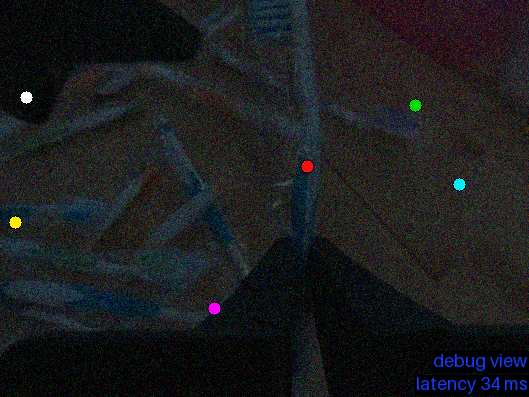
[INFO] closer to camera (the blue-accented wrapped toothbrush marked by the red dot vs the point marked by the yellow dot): The blue-accented wrapped toothbrush marked by the red dot
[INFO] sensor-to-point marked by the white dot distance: 147 mm
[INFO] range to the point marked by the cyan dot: 227 mm
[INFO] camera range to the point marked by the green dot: 258 mm
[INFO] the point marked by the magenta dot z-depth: 216 mm
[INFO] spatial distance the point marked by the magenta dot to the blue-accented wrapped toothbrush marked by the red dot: 142 mm
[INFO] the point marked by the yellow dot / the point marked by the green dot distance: 310 mm
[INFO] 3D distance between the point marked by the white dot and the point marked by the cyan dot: 238 mm
